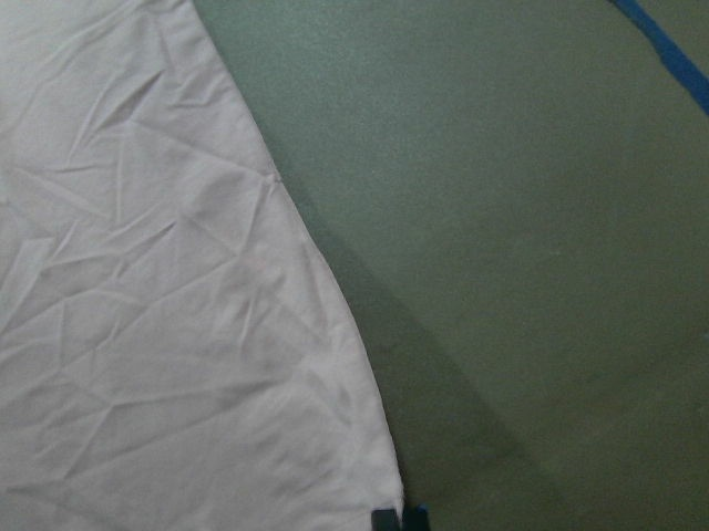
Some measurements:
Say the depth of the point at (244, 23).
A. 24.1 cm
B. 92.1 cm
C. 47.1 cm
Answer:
A. 24.1 cm
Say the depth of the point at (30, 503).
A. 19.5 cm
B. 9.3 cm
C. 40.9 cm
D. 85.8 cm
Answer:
A. 19.5 cm
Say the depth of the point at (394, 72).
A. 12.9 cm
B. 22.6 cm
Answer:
B. 22.6 cm
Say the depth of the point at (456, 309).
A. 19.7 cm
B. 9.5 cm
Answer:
A. 19.7 cm
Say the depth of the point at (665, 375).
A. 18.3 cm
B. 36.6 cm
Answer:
A. 18.3 cm
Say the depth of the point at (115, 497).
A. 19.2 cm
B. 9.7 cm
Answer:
A. 19.2 cm
